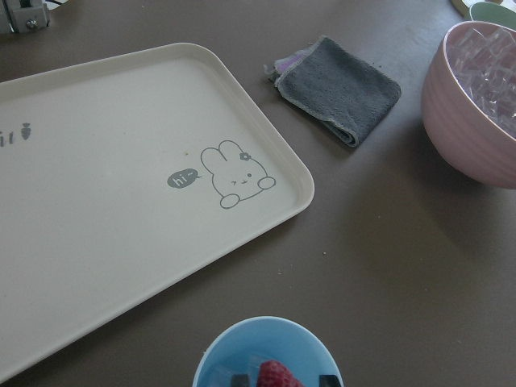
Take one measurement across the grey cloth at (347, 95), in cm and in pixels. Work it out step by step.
Physical size ~ 12.7 cm
Opposite edges: (292, 54), (380, 120)
Size in the image = sqrt((380 - 292)**2 + (120 - 54)**2) = 110 px
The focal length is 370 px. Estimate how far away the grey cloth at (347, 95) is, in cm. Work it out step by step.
Distance = focal length * physical size / size in the image = 370 * 12.7 / 110 = 42.7 cm
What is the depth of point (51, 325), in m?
0.242
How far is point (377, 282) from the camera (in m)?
0.323
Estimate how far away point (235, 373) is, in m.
0.237
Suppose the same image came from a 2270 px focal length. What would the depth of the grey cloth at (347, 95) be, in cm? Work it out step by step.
Distance = focal length * physical size / size in the image = 2270 * 12.7 / 110 = 262.1 cm
